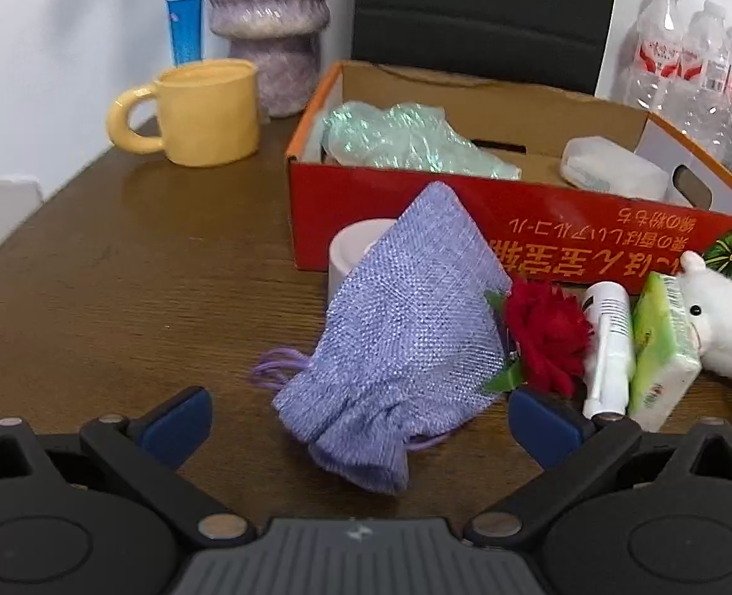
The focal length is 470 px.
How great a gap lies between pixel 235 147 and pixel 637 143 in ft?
1.34

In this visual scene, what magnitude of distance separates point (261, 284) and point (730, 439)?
239 millimetres

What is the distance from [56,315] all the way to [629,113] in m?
0.53

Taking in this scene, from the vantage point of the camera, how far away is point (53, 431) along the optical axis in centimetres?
17.5

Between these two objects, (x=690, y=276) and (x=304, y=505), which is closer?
(x=304, y=505)

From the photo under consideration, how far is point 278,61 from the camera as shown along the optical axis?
0.45 m

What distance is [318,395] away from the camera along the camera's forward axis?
0.560ft

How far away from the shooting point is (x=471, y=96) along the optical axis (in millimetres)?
411

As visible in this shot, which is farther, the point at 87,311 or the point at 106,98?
the point at 106,98

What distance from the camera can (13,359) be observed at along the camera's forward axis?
0.20m

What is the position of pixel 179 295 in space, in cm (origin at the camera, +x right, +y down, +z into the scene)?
(-10.7, 0.0, 25.4)

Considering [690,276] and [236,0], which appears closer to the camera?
[690,276]

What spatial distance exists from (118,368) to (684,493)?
0.23 metres

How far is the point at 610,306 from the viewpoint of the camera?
21.9 centimetres

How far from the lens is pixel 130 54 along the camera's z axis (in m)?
0.54

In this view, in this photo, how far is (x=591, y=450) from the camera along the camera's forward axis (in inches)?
3.24

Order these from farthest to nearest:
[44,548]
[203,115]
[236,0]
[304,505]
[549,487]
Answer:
1. [236,0]
2. [203,115]
3. [304,505]
4. [549,487]
5. [44,548]

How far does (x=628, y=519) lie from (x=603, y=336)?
6.20 inches

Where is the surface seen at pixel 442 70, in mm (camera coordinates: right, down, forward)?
(76, -221, 417)

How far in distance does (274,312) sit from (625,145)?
1.336ft

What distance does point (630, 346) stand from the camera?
0.20 m

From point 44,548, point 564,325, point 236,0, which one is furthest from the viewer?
point 236,0

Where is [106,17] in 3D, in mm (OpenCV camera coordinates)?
(-372, -394, 504)
